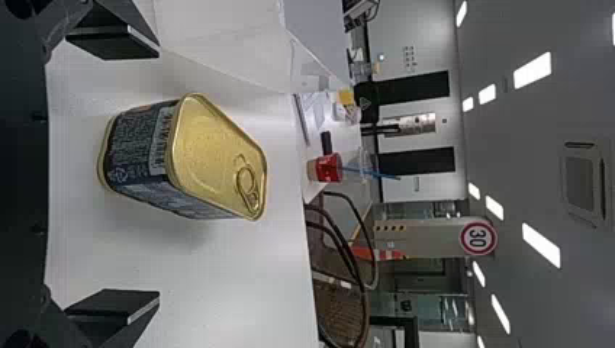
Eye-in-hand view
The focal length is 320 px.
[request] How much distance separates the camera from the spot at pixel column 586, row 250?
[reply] 314.6 centimeters
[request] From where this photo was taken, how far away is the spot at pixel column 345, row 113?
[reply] 142.0 centimeters
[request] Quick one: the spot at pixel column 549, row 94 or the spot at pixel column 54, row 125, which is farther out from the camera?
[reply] The spot at pixel column 549, row 94
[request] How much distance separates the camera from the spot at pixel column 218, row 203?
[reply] 18.2 centimeters
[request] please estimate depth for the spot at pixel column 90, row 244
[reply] 15.5 centimeters
